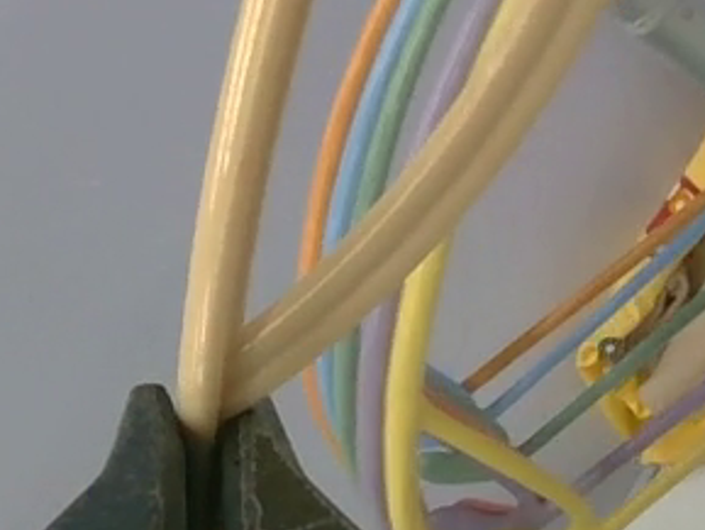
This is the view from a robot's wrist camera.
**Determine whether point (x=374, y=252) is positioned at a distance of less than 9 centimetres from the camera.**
No

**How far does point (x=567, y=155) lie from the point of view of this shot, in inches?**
32.7 inches, roughly.

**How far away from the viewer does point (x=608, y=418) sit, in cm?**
About 86.8 centimetres.

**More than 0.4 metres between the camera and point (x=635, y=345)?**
Yes

